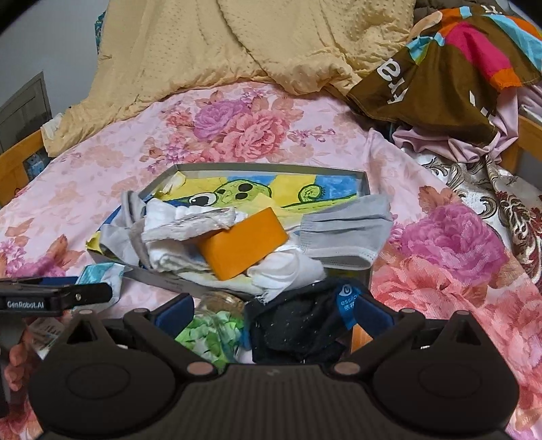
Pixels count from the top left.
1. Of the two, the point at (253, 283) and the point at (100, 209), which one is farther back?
point at (100, 209)
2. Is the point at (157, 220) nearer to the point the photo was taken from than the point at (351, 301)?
no
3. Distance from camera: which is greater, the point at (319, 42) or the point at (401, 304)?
point at (319, 42)
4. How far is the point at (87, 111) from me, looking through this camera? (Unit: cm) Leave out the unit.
58.2
